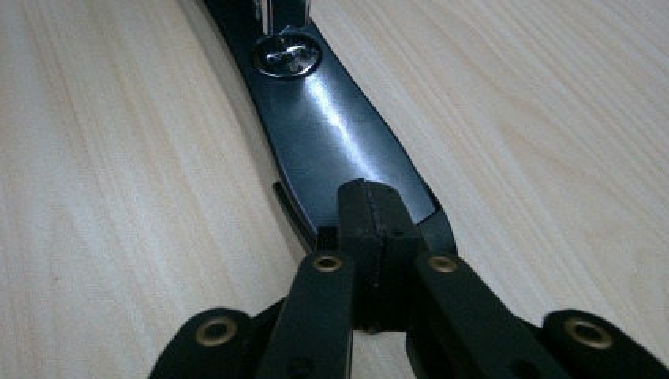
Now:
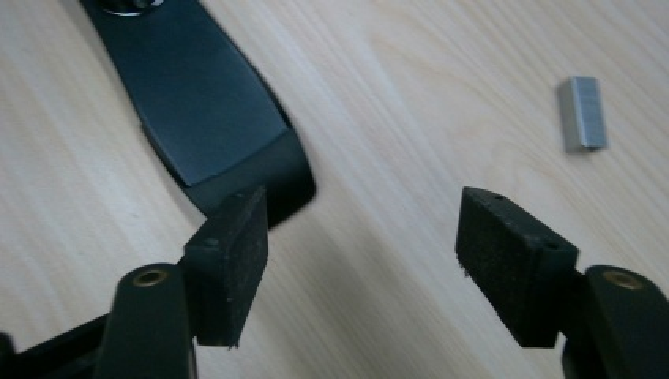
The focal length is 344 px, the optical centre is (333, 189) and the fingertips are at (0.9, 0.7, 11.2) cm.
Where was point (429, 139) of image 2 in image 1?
[567, 237]
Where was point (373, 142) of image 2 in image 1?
[508, 232]
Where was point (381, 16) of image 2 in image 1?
[509, 106]
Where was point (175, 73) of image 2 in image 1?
[322, 136]
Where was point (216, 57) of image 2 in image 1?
[364, 127]
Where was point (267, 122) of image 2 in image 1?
[417, 200]
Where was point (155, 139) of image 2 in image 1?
[294, 197]
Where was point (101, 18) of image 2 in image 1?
[253, 75]
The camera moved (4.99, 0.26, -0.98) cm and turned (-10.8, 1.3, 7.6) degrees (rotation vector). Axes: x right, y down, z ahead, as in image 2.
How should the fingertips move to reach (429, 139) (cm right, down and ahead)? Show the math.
Same point in image 1: (567, 237)
Lens distortion: small
With the camera's turn undone = (567, 237) rotated by (10.8, -1.3, -7.6) degrees = (556, 141)
Shift in x = 556 - 429 = 127 px
Pixels from centre = 556 - 333 = 223 px
Depth = (focal length × move right - pixels from centre × move ahead) / shift = (344 × 4.99 - 223 × (-0.98)) / 127 = (1716.56 - (-218.54)) / 127 = 1935.1 / 127 = 15.2 cm
Right of the camera = (x - centre x) × depth / focal length = (429 - 333) × 15.2 / 344 = 4.2 cm
Down from the camera = (y - centre y) × depth / focal length = (139 - 189) × 15.2 / 344 = -2.2 cm
From the fingertips = (right, down, depth) - fingertips = (4.2, -2.2, 15.2) - (0.9, 0.7, 11.2) = (3.3, -2.9, 4.0) cm
Between the fingers? no
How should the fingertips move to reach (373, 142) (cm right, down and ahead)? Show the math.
Same point in image 1: (508, 232)
Lens distortion: small
With the camera's turn undone = (508, 232) rotated by (10.8, -1.3, -7.6) degrees = (498, 144)
Shift in x = 498 - 373 = 125 px
Pixels from centre = 498 - 333 = 165 px
Depth = (focal length × move right - pixels from centre × move ahead) / shift = (344 × 4.99 - 165 × (-0.98)) / 125 = (1716.56 - (-161.7)) / 125 = 1878.26 / 125 = 15.0 cm
Right of the camera = (x - centre x) × depth / focal length = (373 - 333) × 15.0 / 344 = 1.7 cm
Down from the camera = (y - centre y) × depth / focal length = (142 - 189) × 15.0 / 344 = -2.0 cm
From the fingertips = (right, down, depth) - fingertips = (1.7, -2.0, 15.0) - (0.9, 0.7, 11.2) = (0.8, -2.7, 3.8) cm
Between the fingers? no
